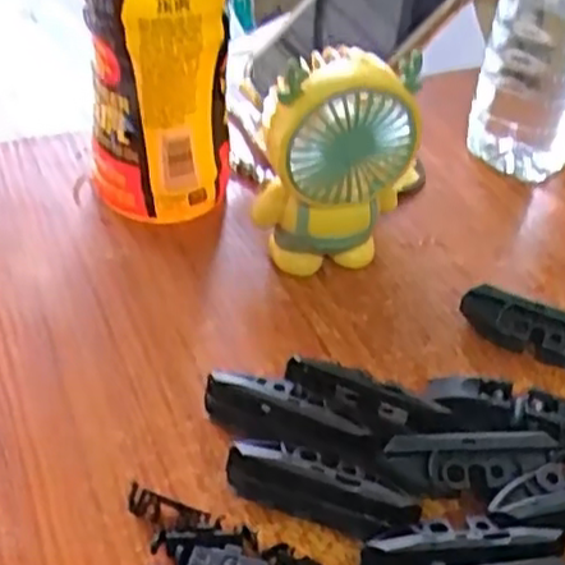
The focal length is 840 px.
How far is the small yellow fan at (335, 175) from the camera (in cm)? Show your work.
Endpoints: (344, 45), (345, 268)
Real span ≈ 10.4 cm
Span in the image = sqrt((345 - 344)^2 + (268 - 45)^2) = 223 px
Distance = focal length * real span / span in the image = 840 * 10.4 / 223 = 39.2 cm
